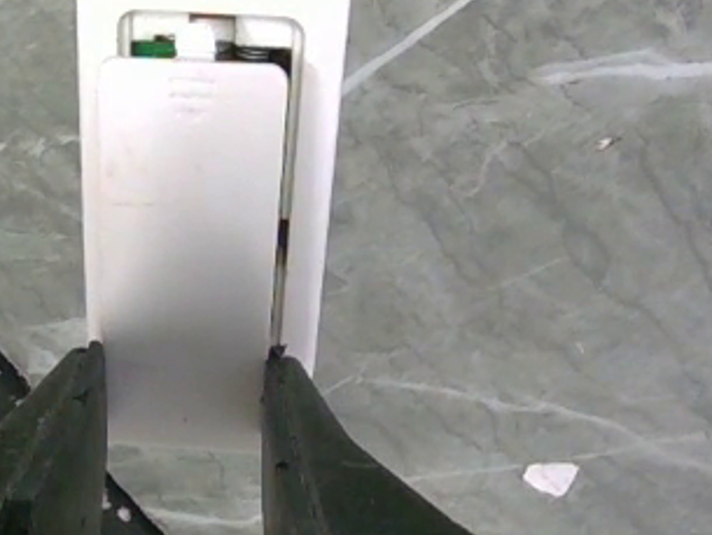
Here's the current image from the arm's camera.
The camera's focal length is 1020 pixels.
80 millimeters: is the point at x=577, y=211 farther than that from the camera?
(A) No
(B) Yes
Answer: B
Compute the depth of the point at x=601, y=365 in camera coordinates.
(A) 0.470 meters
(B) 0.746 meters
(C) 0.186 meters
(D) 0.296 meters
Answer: C
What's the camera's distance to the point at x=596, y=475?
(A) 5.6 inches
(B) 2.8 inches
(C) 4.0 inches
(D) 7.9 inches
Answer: D
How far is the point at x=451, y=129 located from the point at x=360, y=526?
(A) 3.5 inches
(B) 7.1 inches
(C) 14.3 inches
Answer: A
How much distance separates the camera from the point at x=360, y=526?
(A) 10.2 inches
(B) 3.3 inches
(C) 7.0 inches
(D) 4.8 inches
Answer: B
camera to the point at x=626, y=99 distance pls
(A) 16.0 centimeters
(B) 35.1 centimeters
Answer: A
